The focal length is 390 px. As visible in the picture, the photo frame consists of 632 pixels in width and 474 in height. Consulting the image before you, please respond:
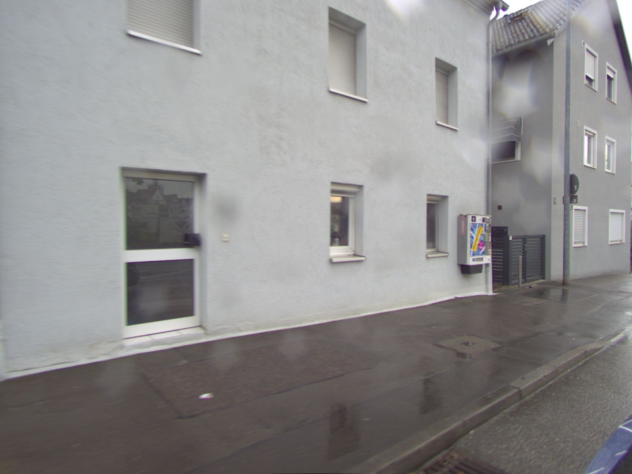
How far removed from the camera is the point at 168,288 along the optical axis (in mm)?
4753

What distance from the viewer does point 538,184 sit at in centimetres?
1226

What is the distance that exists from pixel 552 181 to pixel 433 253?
253 inches

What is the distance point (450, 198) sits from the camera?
813 centimetres

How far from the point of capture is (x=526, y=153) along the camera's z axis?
12.5 m

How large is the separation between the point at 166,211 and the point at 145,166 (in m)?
0.59

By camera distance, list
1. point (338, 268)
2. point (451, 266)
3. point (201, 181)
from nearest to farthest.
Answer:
point (201, 181)
point (338, 268)
point (451, 266)

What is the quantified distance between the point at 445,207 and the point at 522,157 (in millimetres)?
6253

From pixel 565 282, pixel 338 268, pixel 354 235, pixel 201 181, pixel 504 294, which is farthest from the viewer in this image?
pixel 565 282

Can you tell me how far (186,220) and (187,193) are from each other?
320mm

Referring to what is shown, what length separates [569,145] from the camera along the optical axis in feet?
36.3

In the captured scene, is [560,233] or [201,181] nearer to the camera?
[201,181]

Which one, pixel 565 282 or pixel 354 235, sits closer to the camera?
pixel 354 235

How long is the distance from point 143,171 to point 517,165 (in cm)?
1195

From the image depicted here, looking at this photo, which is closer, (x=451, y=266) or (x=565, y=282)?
(x=451, y=266)

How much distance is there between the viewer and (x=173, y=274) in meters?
4.79

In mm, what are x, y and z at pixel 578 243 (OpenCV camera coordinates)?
(8934, 231, 13365)

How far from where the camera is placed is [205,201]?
15.9ft

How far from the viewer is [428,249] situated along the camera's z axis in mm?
7735

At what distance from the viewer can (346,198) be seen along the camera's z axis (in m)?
6.87

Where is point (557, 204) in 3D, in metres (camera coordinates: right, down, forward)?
(7.42, -0.95, 12.04)

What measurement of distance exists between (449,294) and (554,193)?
6.48m

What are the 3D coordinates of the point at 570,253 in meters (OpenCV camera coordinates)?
(7.24, 0.45, 11.15)
